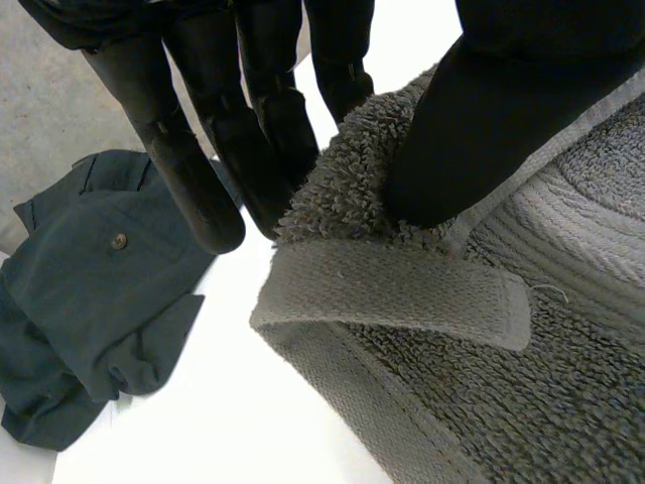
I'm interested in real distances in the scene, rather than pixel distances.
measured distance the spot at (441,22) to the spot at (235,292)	29.7 cm
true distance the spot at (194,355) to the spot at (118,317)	7.0 cm
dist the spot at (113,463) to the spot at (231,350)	12.1 cm
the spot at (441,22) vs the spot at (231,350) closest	the spot at (231,350)
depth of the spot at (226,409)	24.1 cm
